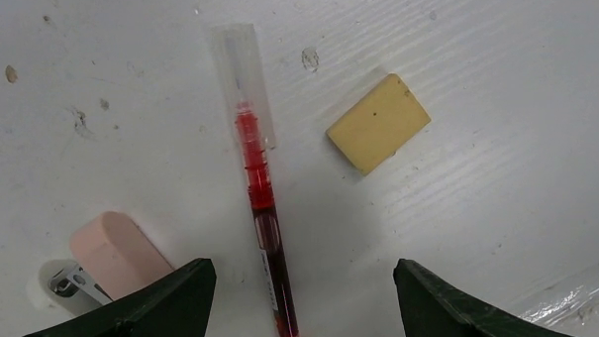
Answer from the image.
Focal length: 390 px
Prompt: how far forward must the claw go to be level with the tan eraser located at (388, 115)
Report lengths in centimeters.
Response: 3.6 cm ahead.

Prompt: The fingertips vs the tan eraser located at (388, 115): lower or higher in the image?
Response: The fingertips are lower in the image.

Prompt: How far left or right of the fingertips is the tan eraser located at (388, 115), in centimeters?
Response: Something like 3.1 cm right.

